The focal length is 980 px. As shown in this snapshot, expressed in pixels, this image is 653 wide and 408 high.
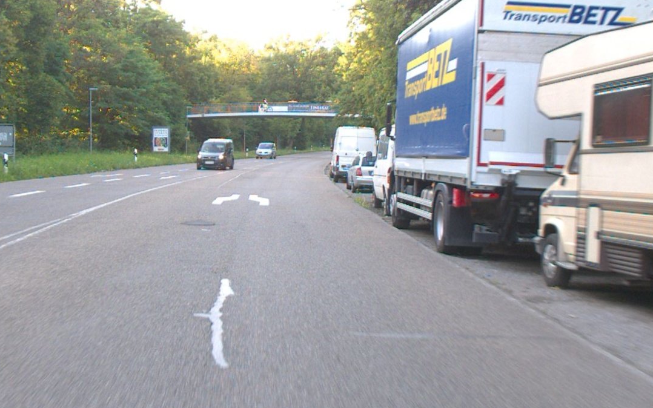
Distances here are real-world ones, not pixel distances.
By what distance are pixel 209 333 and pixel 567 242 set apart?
5.41 meters

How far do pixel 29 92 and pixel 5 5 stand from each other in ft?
18.6

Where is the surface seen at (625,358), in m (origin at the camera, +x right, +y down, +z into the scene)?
(2.23, 1.10, 7.56)

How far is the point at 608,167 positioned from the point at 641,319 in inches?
63.6

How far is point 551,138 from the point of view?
1183cm

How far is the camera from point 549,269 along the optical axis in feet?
40.4

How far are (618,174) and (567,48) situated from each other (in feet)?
6.56

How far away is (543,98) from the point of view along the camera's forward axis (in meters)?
12.3

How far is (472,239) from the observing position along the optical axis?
50.6ft

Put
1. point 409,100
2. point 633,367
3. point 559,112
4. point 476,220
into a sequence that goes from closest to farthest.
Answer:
point 633,367 < point 559,112 < point 476,220 < point 409,100

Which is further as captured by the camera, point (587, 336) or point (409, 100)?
point (409, 100)

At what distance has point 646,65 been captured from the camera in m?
9.61

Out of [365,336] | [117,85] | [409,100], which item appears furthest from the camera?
[117,85]

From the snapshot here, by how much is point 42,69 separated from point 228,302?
5455 cm

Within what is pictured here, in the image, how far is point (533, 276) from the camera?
12.8 metres

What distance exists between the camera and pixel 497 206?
13737mm

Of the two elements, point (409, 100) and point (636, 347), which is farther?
point (409, 100)

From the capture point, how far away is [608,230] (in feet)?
34.0

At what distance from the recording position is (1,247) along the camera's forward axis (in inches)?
540

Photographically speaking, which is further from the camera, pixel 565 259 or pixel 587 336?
pixel 565 259

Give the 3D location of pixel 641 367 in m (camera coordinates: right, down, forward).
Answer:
(2.23, 1.11, 7.21)

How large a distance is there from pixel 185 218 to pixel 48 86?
138ft

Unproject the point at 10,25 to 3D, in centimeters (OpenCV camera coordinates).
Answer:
(-1881, -1012, 5676)
